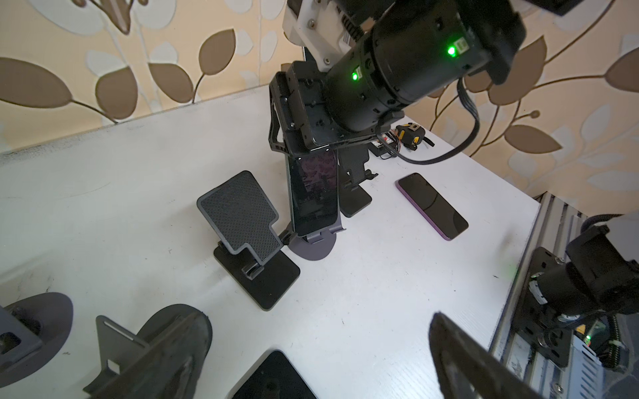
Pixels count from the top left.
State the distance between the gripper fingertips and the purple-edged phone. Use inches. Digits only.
16.6
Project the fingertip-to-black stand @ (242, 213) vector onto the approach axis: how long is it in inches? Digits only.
6.1
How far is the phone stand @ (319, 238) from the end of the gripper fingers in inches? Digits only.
8.6
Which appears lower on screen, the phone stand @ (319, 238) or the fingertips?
the fingertips
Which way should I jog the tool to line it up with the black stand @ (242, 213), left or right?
left
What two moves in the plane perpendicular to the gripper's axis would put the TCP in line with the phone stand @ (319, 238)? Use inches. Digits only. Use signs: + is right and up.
(0.2, -3.9)
